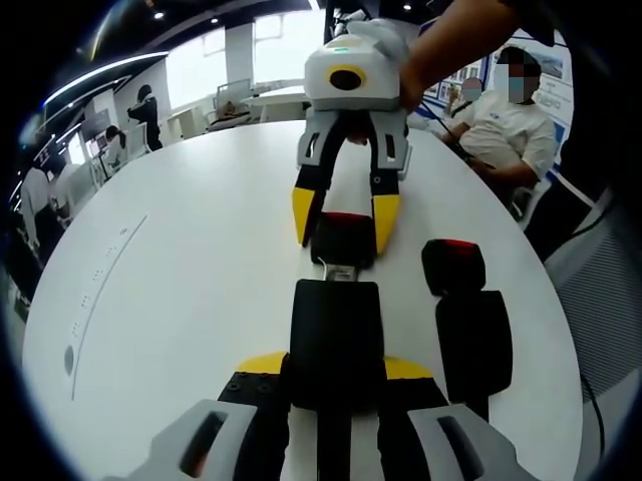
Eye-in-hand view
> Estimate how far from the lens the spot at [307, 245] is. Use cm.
Approximately 19.2 cm.
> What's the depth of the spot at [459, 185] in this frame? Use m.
Its depth is about 0.288 m.
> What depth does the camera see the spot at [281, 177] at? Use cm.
Depth: 27.7 cm.
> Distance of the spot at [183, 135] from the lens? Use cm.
Roughly 282.0 cm from the viewpoint.
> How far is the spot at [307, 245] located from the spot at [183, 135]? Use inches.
I get 176.9 in.
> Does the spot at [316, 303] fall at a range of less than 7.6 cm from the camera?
No
